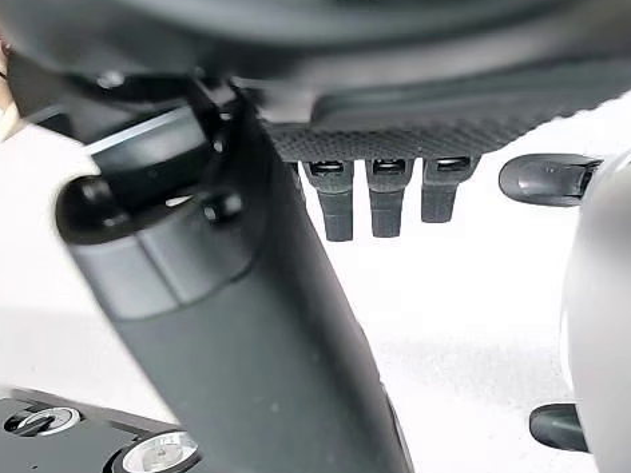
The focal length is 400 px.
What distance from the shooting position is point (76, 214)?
5.5 centimetres

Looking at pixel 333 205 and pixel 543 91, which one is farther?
pixel 333 205

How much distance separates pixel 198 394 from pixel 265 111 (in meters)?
0.04

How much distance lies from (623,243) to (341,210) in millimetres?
99

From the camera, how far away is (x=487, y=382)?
54.1 cm

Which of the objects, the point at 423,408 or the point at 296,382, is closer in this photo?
the point at 296,382

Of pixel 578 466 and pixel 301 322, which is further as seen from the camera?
pixel 578 466

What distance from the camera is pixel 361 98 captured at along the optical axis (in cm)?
5.5

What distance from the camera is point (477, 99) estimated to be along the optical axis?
5.5 cm

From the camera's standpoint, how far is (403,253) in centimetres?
58.7

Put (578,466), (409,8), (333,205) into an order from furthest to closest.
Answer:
1. (578,466)
2. (333,205)
3. (409,8)

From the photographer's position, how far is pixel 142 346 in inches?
2.23

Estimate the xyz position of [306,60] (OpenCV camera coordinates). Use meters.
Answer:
(-0.001, -0.021, 0.050)

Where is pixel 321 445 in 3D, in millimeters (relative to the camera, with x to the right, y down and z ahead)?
(1, 35, 65)

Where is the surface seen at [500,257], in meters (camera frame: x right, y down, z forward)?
(0.250, 0.028, 0.535)

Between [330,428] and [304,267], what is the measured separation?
0.03 m

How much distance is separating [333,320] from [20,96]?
51mm

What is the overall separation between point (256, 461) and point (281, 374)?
0.02 m

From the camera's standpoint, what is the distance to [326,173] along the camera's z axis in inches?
5.65

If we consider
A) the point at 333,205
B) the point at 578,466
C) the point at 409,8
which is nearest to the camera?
the point at 409,8

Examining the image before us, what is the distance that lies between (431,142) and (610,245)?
0.221ft

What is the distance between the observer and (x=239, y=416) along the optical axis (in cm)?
6.0

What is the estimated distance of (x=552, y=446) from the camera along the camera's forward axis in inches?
17.65
